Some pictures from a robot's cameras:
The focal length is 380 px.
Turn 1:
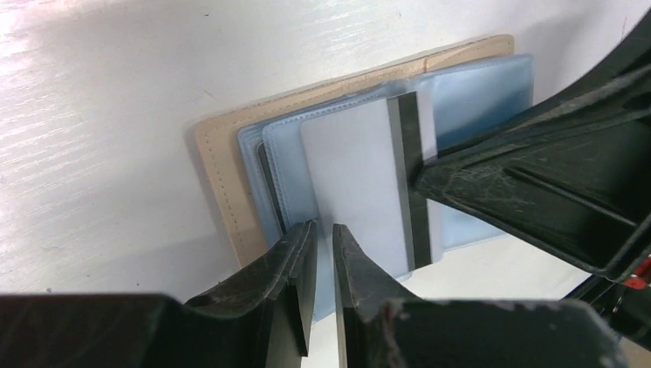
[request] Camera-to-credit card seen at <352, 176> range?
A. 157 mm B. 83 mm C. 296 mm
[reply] A
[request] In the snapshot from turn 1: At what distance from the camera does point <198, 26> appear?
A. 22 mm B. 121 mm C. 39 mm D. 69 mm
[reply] B
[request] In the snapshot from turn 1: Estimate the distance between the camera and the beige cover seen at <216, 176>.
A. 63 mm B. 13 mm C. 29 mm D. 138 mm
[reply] D
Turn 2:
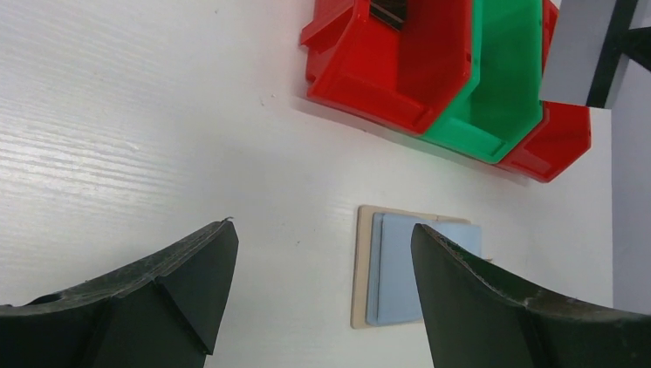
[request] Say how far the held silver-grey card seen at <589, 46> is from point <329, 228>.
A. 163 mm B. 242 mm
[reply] B
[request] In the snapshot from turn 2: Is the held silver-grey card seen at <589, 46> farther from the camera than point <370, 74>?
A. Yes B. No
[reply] B
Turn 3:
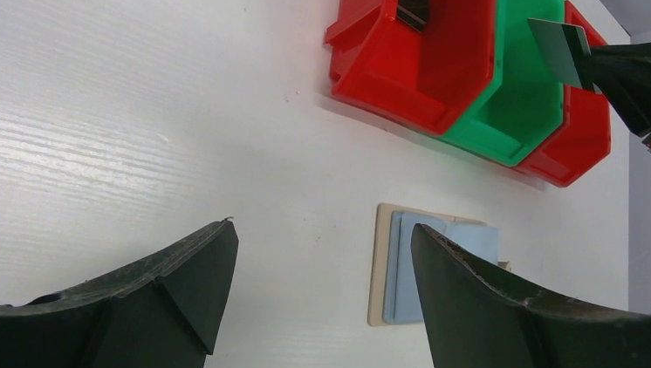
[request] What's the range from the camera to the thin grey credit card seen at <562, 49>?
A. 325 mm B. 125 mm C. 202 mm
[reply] A
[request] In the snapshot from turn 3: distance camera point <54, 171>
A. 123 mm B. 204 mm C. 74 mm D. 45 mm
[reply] B
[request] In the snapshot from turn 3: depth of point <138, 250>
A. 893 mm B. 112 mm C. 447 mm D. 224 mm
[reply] D
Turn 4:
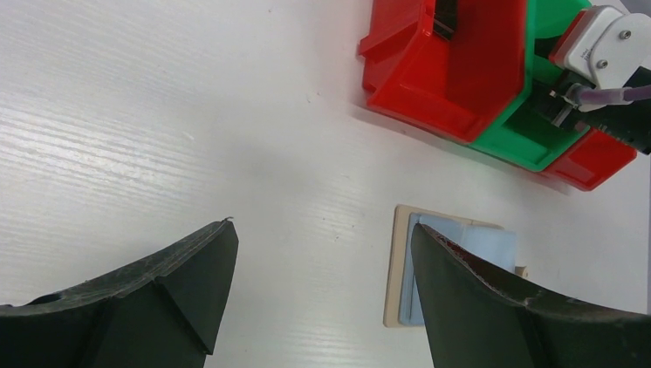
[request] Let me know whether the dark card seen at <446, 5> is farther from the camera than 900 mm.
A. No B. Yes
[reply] A
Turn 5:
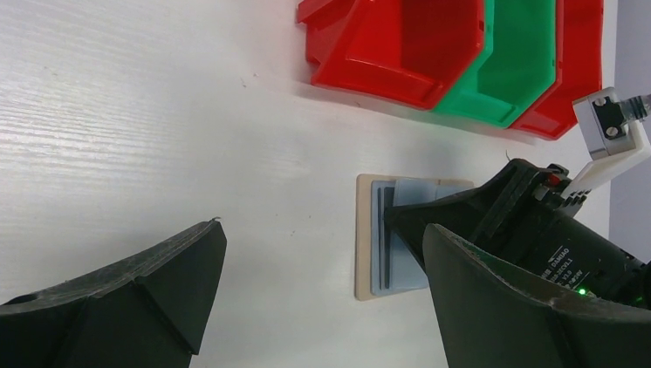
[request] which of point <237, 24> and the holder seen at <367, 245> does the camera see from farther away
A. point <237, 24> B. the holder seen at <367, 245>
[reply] B
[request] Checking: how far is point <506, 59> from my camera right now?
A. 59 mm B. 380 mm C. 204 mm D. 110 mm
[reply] B
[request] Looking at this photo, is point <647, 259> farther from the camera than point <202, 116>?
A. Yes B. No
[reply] A
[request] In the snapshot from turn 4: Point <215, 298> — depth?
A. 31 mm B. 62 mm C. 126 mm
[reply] C
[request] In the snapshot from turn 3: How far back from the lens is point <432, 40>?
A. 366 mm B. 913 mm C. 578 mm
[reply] A
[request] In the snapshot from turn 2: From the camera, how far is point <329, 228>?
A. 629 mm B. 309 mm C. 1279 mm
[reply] B
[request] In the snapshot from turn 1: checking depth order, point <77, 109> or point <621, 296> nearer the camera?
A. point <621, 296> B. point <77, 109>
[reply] B
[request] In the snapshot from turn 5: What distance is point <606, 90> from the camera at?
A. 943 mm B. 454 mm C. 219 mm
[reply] C
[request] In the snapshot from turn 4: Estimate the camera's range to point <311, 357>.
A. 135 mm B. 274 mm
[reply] B
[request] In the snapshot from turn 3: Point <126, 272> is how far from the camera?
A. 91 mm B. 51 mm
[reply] A
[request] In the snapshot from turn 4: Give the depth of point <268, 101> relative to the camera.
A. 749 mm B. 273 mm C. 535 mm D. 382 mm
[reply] B
